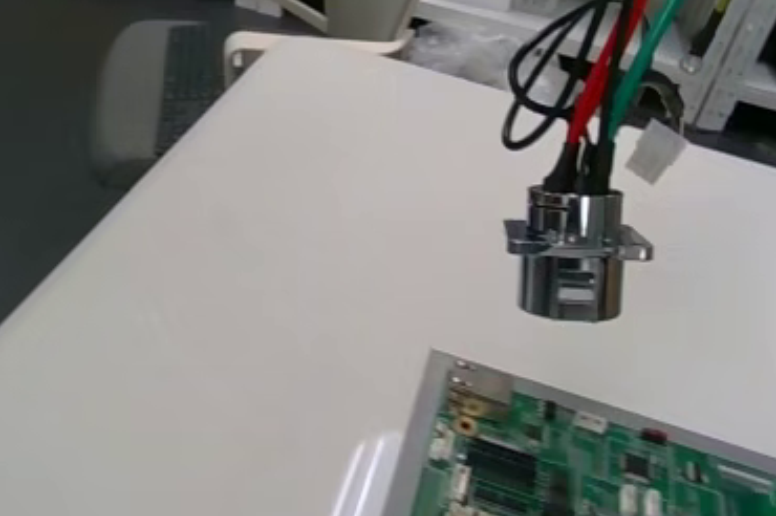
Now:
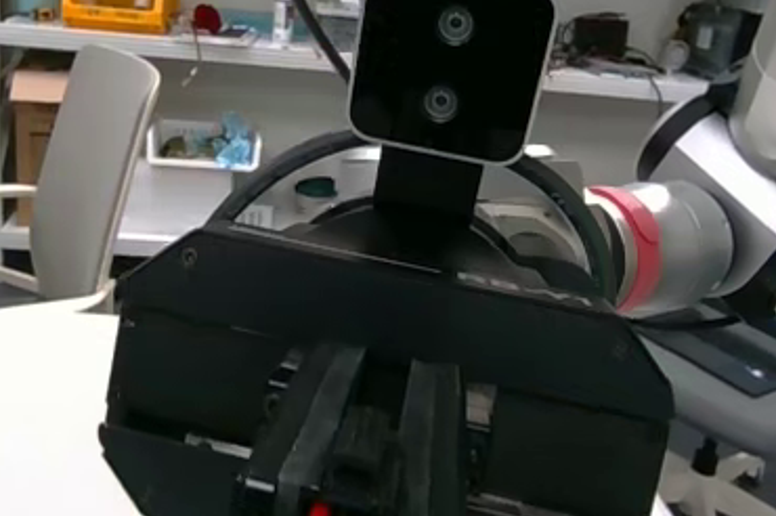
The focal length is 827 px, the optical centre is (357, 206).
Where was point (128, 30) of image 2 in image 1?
out of view
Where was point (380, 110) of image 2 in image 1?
moved
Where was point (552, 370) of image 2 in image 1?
out of view
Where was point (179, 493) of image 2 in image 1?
moved
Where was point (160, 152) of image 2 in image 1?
out of view
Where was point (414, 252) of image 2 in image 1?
out of view
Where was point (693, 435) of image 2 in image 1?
out of view
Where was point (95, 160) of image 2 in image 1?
out of view
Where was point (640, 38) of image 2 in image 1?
out of view
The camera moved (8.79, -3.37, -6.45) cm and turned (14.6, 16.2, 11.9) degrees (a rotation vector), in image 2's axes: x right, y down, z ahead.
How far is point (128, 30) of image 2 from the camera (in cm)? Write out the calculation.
Match in image 1: out of view, so can't triangulate
Estimated depth ≈ 256.2 cm
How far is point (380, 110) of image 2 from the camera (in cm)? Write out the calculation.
Match in image 1: it moved, so can't triangulate
Estimated depth ≈ 17.8 cm
